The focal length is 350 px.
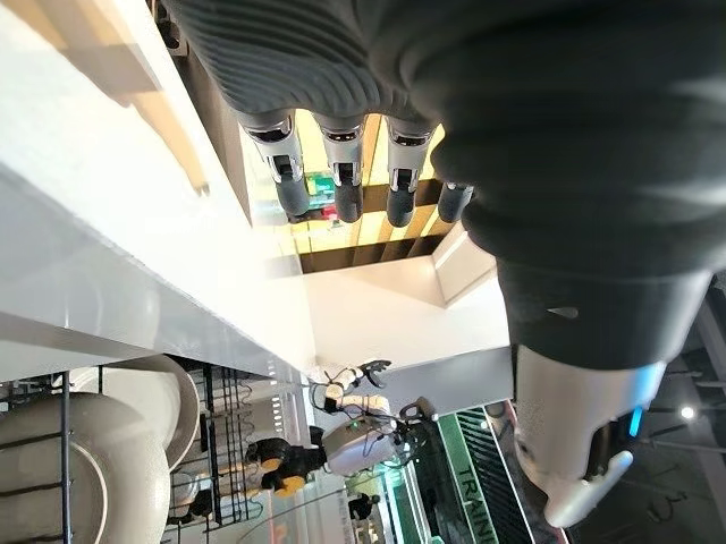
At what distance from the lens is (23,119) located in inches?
2.55

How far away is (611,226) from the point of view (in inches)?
2.44

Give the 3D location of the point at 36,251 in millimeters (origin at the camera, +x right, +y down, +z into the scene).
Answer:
(-76, -9, 80)

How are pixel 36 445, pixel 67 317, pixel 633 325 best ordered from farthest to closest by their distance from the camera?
pixel 36 445
pixel 67 317
pixel 633 325

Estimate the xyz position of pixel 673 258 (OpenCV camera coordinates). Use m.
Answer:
(0.054, -0.006, 0.064)

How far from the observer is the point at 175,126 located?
15.1cm

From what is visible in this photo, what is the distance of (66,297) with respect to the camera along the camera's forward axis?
103 mm

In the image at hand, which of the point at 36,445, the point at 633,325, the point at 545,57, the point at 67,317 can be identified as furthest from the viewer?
the point at 36,445

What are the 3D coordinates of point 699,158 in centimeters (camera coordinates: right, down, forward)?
(4.9, -2.0, 5.3)

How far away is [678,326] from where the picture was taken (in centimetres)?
7.8

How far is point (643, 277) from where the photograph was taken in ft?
0.221

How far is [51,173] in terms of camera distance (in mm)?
70

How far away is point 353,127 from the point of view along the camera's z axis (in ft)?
0.451

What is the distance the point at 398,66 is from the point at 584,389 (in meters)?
0.089

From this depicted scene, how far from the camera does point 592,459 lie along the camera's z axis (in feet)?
0.378

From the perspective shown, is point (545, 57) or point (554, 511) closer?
point (545, 57)

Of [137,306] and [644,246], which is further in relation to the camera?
[137,306]

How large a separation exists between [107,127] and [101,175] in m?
0.016

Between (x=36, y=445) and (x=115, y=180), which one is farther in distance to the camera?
(x=36, y=445)

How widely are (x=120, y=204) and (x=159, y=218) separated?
0.021 metres

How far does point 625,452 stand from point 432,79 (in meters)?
0.127

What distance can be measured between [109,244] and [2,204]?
2.3 centimetres

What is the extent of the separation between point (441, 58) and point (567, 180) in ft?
0.094
